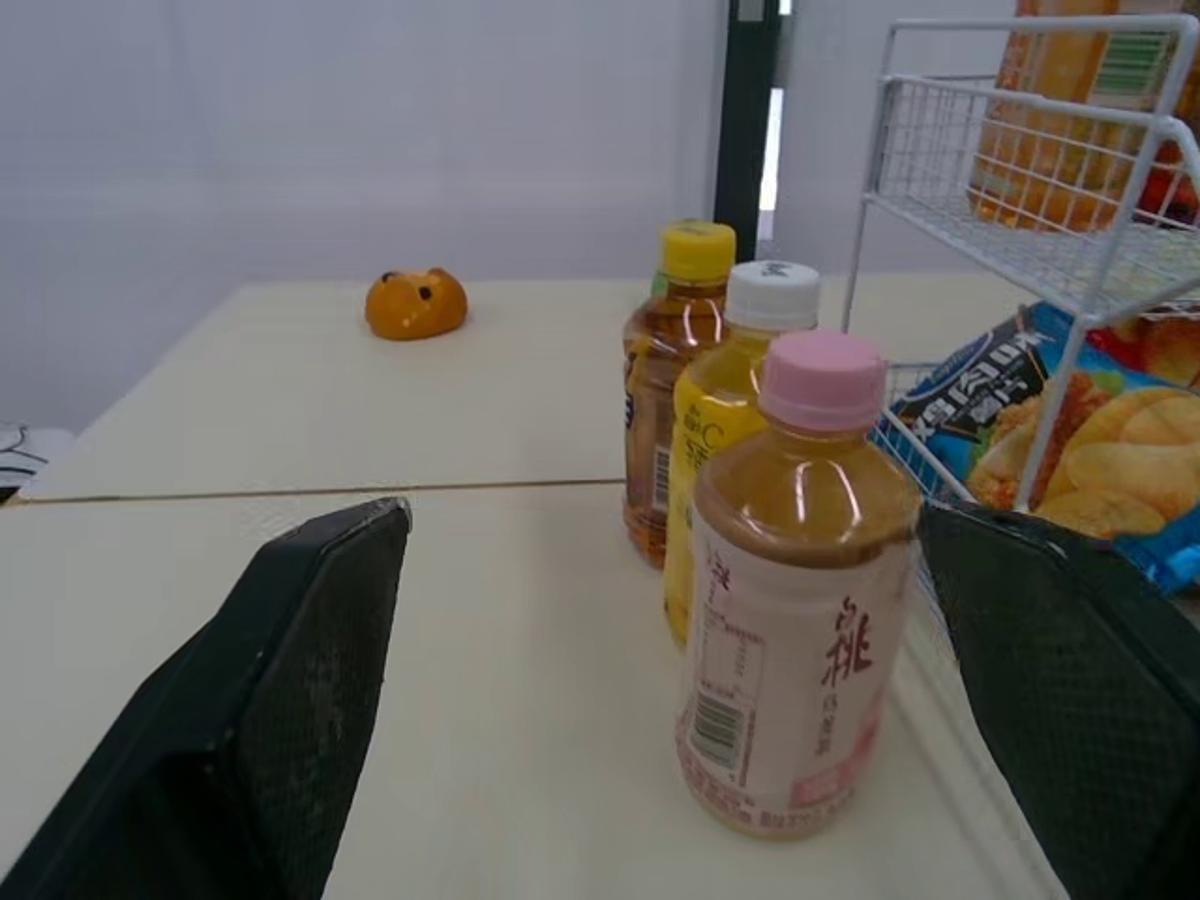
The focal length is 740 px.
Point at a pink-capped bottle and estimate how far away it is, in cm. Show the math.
Pixel: (795, 597)
Edges: (694, 570), (904, 600)
Apparent size = √((904 - 694)² + (600 - 570)²) = 212 px
Real size ≈ 5.8 cm
Depth = focal length × real size / apparent size = 740 × 5.8 / 212 = 20.2 cm
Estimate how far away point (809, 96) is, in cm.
83.8
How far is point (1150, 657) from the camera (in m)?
0.062
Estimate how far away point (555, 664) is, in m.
0.299
